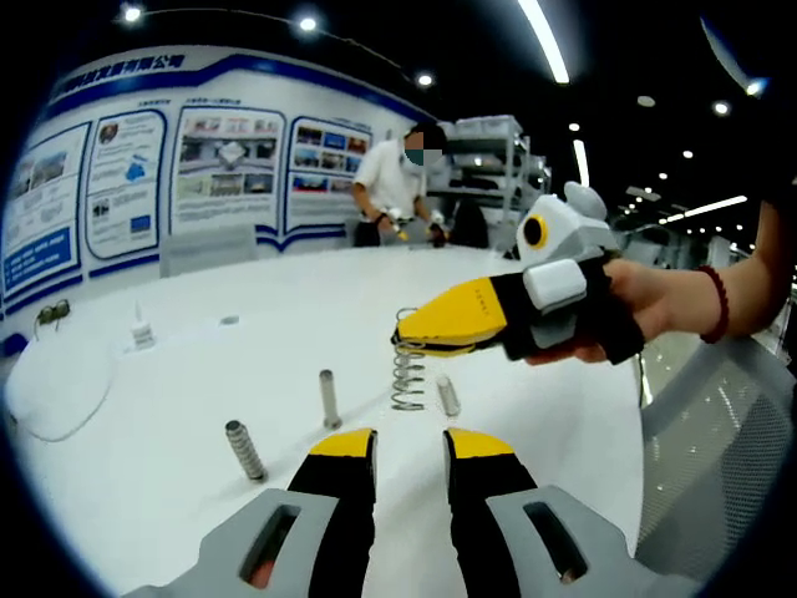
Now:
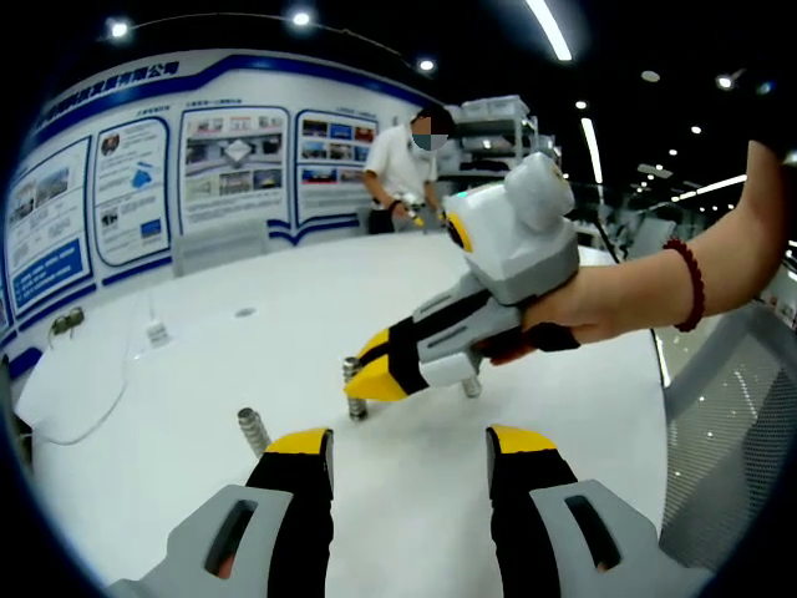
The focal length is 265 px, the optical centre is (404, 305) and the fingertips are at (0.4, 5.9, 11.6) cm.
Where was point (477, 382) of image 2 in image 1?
[456, 402]
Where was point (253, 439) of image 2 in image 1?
[240, 450]
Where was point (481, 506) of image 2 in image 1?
[445, 513]
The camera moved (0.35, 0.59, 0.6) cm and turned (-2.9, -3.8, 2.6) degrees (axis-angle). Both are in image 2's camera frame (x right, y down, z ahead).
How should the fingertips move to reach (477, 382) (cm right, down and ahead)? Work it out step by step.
Match in image 1: (456, 402)
Lens distortion: small
Without the rotation = (456, 402) rotated by (2.9, 3.8, -2.6) degrees = (478, 386)
Disparity in y = 386 − 382 = 4 px, too small to triangulate
Depth by eye ≈ 23.7 cm
Right of the camera ≈ 6.9 cm
Down from the camera ≈ 7.3 cm
Offset = (right, down, depth) − fingertips = (6.9, 7.3, 23.7) − (0.4, 5.9, 11.6) = (6.5, 1.4, 12.1) cm
Between the fingers? no
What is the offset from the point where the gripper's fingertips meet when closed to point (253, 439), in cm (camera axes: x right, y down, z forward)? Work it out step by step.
Match in image 1: (240, 450)
Lens distortion: too large to triangulate
Depth by eye ≈ 13.4 cm
Right of the camera ≈ -9.7 cm
Down from the camera ≈ 8.6 cm
Offset = (right, down, depth) − fingertips = (-9.7, 8.6, 13.4) − (0.4, 5.9, 11.6) = (-10.1, 2.7, 1.8) cm
Between the fingers? no
